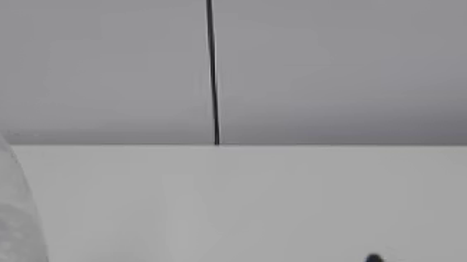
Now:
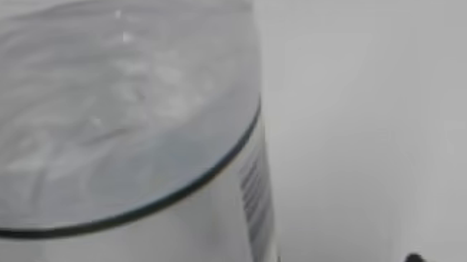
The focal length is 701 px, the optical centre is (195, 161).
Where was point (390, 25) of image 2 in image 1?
[136, 172]
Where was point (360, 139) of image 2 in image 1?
[119, 258]
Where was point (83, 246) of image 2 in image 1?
out of view
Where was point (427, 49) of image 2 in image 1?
[161, 189]
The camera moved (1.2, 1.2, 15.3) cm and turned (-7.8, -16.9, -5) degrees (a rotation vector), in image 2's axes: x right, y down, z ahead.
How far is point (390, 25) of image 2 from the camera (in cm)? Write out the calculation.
Same point in image 1: (136, 172)
Lens distortion: small
Without the rotation = (136, 172) rotated by (7.8, 16.9, 5) degrees = (349, 79)
Disparity in y = 79 − 25 = 54 px
Pixels from centre = 79 − 161 = -82 px
Depth = (focal length × move down − pixels from centre × move ahead) ÷ disparity = (701 × 1.2 − (-82) × 15.3) ÷ 54 = (841.2 − (-1254.6)) ÷ 54 = 2095.8 ÷ 54 = 38.8 cm
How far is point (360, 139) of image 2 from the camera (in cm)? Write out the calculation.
Same point in image 1: (119, 258)
Lens distortion: small
Without the rotation = (119, 258) rotated by (7.8, 16.9, 5) degrees = (323, 164)
Disparity in x = 323 − 360 = -37 px
Pixels from centre = 323 − 195 = 128 px
Depth = (focal length × move right − pixels from centre × move ahead) ÷ disparity = (701 × 1.2 − 128 × 15.3) ÷ (-37) = (841.2 − 1958.4) ÷ (-37) = -1117.2 ÷ (-37) = 30.2 cm
